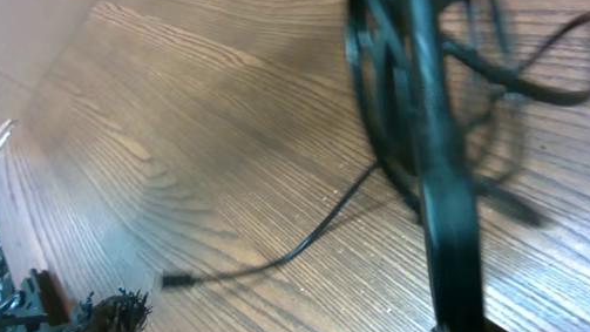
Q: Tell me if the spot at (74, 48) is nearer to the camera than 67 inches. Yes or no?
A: yes
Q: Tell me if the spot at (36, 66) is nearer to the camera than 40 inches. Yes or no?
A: yes
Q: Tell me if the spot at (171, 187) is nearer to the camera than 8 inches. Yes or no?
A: no
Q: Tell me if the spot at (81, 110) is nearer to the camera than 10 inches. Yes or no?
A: no
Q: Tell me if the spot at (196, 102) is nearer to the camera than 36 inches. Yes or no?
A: yes
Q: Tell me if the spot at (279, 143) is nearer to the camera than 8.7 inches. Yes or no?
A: no
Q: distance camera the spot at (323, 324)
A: approximately 10.6 inches
